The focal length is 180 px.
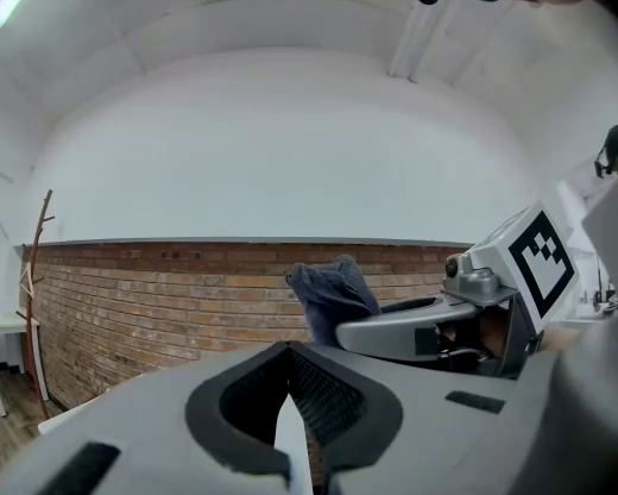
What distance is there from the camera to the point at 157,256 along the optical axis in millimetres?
722

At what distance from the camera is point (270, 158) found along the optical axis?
0.727m

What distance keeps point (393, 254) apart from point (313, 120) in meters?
0.768

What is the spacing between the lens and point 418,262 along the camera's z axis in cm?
88.0

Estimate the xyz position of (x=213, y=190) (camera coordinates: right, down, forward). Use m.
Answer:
(-0.398, -0.244, 0.674)

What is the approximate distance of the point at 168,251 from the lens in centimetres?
73.5

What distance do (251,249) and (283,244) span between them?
15.0 centimetres

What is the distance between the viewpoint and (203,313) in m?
0.696

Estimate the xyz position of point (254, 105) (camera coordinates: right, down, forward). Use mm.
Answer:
(-269, -773, 797)

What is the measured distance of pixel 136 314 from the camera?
2.087 feet

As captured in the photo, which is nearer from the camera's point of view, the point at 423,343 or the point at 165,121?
the point at 423,343

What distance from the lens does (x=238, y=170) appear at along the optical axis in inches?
27.68

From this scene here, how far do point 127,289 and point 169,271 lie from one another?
301mm

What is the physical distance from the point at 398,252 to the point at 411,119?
2.529ft

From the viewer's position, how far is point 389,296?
0.818 metres

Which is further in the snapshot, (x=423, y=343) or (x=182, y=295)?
(x=182, y=295)

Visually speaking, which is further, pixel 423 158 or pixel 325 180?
pixel 423 158

